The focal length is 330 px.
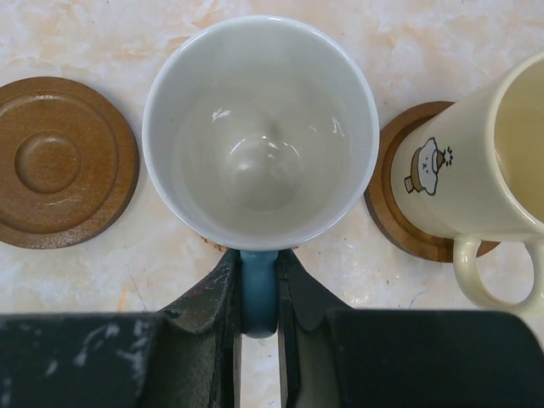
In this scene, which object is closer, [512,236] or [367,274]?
[512,236]

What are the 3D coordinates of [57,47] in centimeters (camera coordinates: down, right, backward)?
(-10.9, -14.6, -22.4)

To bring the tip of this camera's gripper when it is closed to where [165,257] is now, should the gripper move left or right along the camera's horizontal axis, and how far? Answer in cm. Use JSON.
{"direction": "left", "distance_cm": 6.6}

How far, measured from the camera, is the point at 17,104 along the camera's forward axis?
8.19 inches

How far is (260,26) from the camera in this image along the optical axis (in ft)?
0.384

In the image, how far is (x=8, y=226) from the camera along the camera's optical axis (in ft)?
0.663

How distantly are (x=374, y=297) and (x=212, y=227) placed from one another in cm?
14.7

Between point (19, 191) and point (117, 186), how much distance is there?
0.060 m

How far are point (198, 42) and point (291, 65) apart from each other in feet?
0.121

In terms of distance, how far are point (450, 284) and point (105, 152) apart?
0.806 feet

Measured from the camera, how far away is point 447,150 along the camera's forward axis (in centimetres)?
15.5

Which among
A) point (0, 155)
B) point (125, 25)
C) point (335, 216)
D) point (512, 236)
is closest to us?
point (335, 216)

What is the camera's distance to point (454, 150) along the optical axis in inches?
5.88

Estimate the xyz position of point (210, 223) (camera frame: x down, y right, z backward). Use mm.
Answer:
(6, -23, -123)

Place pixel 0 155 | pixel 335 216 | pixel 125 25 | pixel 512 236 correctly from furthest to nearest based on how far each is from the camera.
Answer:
pixel 125 25 → pixel 0 155 → pixel 512 236 → pixel 335 216

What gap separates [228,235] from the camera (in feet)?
0.393

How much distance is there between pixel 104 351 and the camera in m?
0.031

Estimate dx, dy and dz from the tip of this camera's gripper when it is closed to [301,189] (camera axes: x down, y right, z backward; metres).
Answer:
(-0.029, 0.018, -0.018)

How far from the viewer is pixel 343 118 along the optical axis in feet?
0.435

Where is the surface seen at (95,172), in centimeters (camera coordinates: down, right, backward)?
(-2.2, -11.2, -21.0)

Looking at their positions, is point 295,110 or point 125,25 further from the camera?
point 125,25

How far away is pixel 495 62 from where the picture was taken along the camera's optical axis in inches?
9.57

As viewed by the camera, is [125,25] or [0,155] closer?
[0,155]

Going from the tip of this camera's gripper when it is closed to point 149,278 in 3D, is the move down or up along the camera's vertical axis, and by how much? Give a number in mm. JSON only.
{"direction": "down", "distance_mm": 26}

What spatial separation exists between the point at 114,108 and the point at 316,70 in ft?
0.477

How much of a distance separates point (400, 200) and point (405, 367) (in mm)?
194

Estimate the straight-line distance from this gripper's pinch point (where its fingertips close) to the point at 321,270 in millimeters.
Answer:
85
